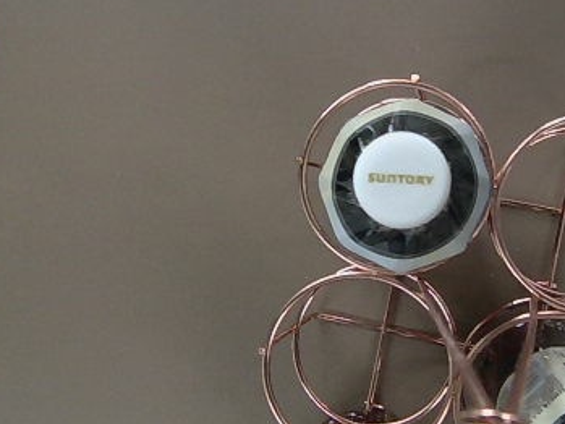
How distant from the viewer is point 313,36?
1.486 ft

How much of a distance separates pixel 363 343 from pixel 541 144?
6.15 inches

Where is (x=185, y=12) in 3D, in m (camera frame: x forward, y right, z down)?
(0.473, -0.059, -0.124)

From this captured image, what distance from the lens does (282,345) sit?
45.8 centimetres

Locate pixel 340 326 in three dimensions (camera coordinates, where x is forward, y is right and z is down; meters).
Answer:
(0.448, 0.035, 0.068)

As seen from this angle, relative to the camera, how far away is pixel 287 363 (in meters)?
0.46

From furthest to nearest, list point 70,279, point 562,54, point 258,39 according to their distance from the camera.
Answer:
1. point 70,279
2. point 258,39
3. point 562,54

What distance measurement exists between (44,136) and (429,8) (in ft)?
0.83

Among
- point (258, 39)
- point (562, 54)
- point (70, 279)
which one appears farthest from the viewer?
point (70, 279)

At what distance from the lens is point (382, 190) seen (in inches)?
8.88

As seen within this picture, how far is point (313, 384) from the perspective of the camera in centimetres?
45.3

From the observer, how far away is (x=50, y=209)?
49.5 cm

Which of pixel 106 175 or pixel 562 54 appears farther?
pixel 106 175

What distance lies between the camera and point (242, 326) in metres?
0.46

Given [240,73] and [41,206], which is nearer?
[240,73]

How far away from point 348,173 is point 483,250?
0.670 feet

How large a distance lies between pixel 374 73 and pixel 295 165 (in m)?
0.07

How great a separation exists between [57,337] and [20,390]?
0.139 feet

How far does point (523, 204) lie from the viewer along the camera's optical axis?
0.42m

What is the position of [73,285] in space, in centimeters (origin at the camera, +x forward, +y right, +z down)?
(49.1, -13.0, 4.6)

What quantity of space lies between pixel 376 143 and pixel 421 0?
241mm

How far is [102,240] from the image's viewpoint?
486mm
